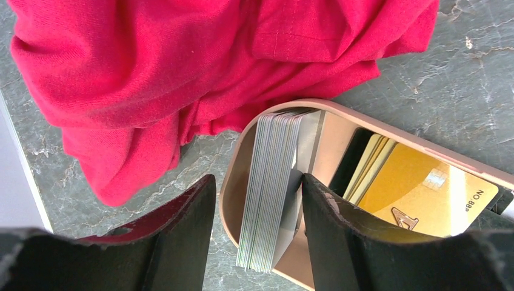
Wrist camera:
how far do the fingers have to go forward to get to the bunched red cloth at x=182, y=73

1.3cm.

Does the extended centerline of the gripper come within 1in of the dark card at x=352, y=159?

No.

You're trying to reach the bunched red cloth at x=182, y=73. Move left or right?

Left.

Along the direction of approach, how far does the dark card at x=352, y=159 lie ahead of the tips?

1.6cm.

